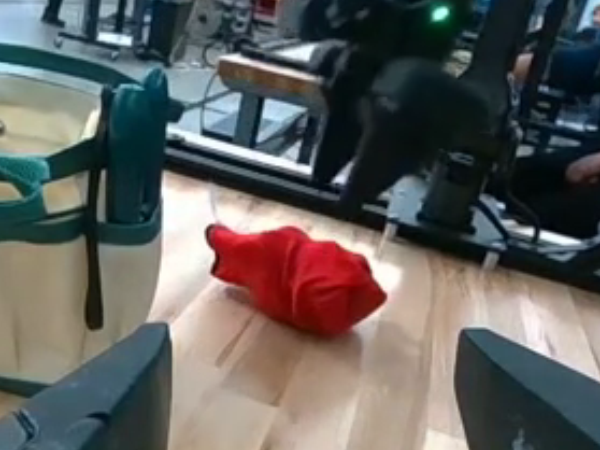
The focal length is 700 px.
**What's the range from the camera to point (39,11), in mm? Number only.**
4459

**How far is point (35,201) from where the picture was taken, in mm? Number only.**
307

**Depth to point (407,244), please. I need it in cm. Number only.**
77.6

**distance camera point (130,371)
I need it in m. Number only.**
0.085

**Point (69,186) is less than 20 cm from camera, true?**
no

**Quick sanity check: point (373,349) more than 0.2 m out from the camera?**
yes

